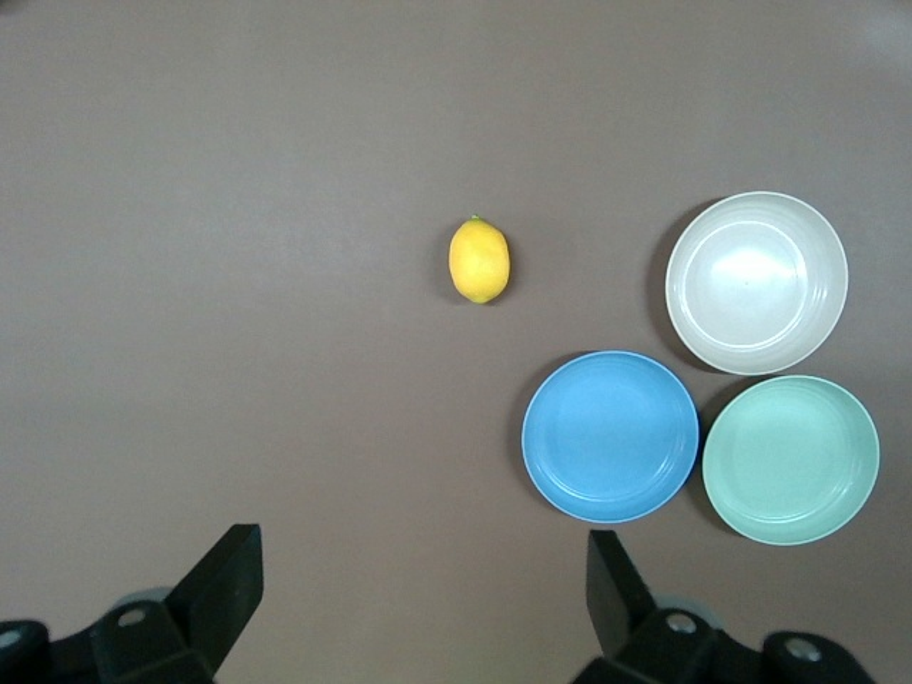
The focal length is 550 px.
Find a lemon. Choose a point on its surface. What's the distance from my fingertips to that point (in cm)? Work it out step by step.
Where the fingertips would meet: pixel (425, 556), depth: about 16.4 cm
Lemon: pixel (480, 260), depth: about 55.7 cm
Forward = object depth - fingertip depth = 55.7 - 16.4 = 39.3 cm
Right of the fingertips: about 3.1 cm
Down from the fingertips: about -15.1 cm
Total distance = sqrt(forward^2 + right^2 + down^2) = sqrt(39.3^2 + 3.1^2 + (-15.1)^2) = 42.2 cm
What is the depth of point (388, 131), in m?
0.609
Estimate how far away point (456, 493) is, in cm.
65.3
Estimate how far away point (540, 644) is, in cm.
67.3
